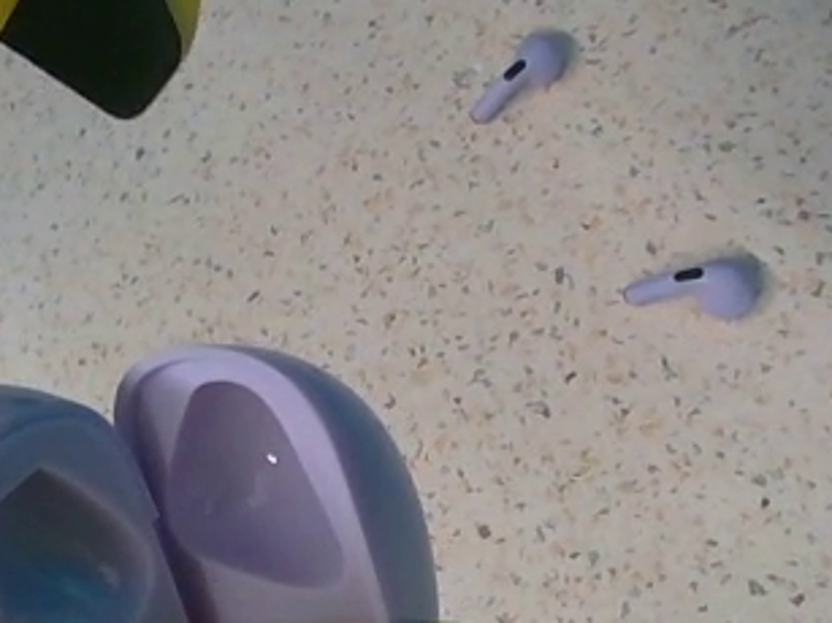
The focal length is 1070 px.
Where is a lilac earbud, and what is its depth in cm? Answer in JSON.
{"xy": [724, 285], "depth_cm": 27.4}
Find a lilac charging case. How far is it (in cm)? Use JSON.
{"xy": [9, 575], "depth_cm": 8.1}
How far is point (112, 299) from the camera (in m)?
0.35
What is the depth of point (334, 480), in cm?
8.5
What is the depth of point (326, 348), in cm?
32.1
